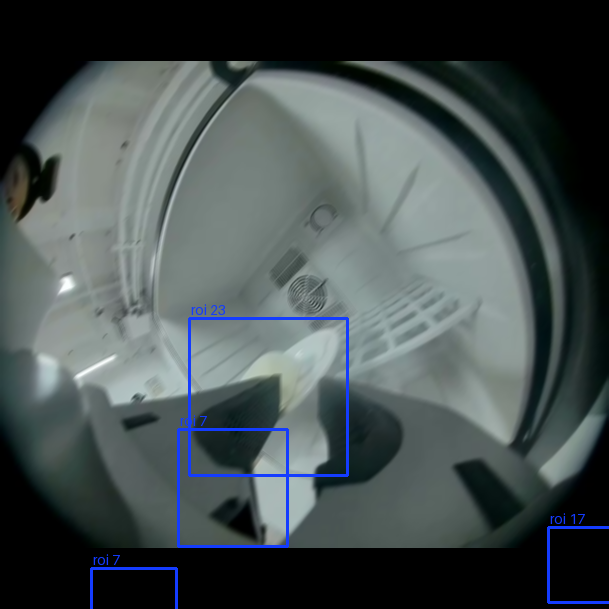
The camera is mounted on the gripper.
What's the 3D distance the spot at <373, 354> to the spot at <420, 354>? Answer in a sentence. It comes to 0.210m.
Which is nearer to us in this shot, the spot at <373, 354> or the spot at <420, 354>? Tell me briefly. Looks like the spot at <373, 354>.
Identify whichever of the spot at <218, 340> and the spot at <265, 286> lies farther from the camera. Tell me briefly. Farther: the spot at <265, 286>
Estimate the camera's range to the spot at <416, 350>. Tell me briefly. Estimated at 0.229m.
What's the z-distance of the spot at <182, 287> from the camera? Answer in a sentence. The depth is 0.202m.
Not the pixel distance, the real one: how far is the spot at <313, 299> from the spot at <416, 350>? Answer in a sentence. It comes to 0.228m.
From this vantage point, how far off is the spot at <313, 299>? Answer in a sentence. The depth is 0.280m.
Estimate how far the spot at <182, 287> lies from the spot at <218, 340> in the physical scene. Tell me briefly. Just about 0.132m.
